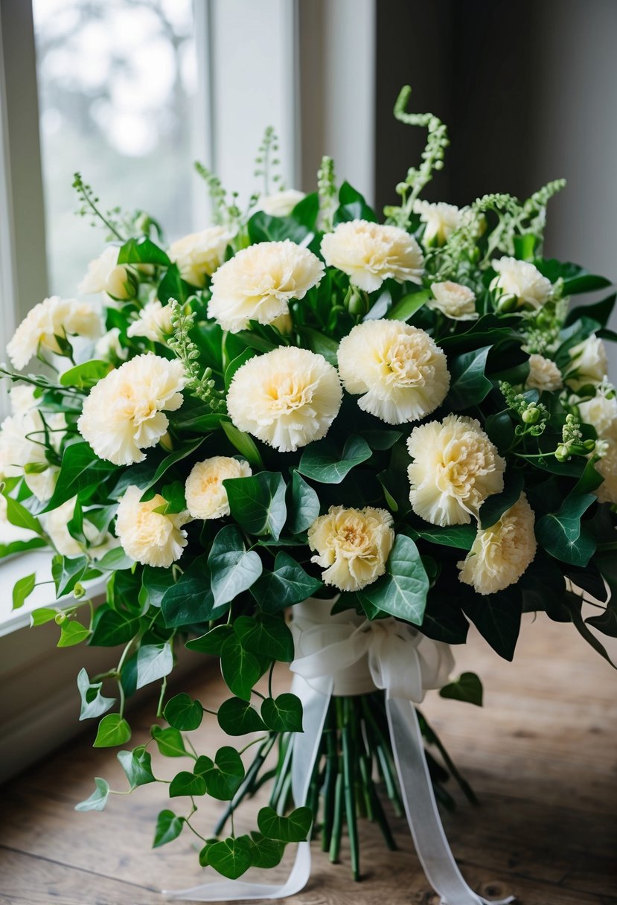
1. Set the gripper width for the green ivy leaf located at (402, 583): how wide is it?
1.9 inches or so.
2. I'm curious how wide the cream carnation located at (285, 397) is.
I'd put it at 2.7 inches.
3. Jaw opening for the ribbon tail located at (301, 796)?
Something like 1.2 inches.
4. What is the distance between the camera and the ribbon tail located at (301, 796)?
Roughly 35.7 inches.
